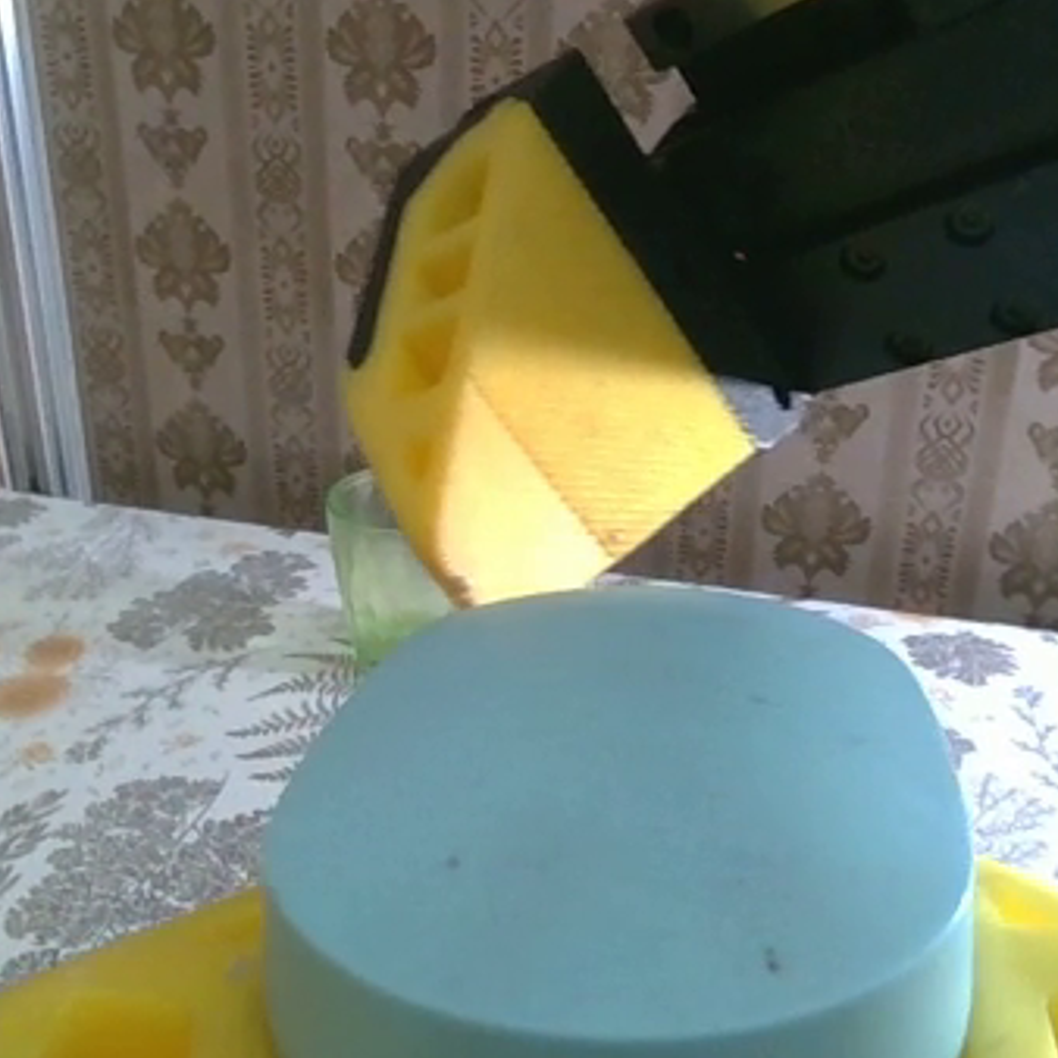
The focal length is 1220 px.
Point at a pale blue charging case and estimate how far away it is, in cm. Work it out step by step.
Location: (621, 862)
Edges: (270, 912), (971, 912)
Span in the image = 971 - 270 = 701 px
Actual span ≈ 3.4 cm
Depth = focal length * actual span / span in the image = 1220 * 3.4 / 701 = 5.9 cm
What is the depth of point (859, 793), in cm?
6.8
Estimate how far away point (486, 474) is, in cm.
12.9
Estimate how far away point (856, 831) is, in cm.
6.5
